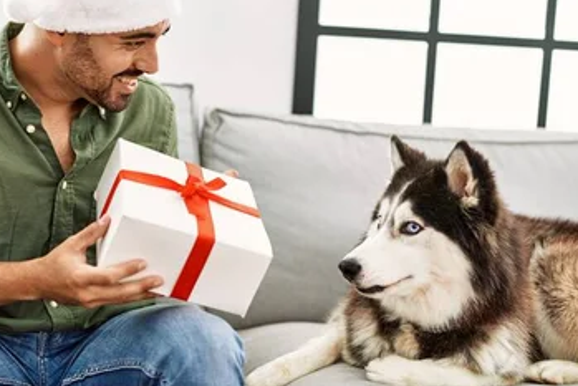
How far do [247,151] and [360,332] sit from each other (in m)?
0.58

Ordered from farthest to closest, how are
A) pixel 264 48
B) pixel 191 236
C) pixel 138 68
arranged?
pixel 264 48 > pixel 138 68 > pixel 191 236

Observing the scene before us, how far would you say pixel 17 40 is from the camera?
1.55 meters

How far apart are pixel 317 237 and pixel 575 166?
2.27 ft

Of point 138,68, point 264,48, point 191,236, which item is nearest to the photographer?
point 191,236

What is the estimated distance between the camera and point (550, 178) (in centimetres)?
214

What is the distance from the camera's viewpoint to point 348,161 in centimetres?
206

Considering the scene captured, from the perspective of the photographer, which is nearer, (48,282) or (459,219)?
(48,282)

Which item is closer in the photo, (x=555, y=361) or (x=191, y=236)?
(x=191, y=236)

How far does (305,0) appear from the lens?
7.93 ft

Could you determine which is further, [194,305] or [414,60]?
[414,60]

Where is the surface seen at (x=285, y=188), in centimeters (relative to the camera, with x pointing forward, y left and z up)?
(201, 1, 1)

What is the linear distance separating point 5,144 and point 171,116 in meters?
0.36

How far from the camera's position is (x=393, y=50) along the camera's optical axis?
2649 millimetres

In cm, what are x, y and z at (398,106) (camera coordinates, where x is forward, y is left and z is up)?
(269, -33, 26)

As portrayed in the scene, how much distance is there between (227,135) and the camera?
6.74 ft

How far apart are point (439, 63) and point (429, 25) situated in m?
0.12

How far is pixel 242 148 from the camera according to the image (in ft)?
6.69

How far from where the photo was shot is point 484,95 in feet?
8.99

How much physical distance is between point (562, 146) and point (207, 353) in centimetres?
125

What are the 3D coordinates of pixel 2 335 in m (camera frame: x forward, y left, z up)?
(1.42, 0.48, -0.24)

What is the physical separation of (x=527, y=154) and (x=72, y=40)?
3.90ft

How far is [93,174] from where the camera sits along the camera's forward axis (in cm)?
152
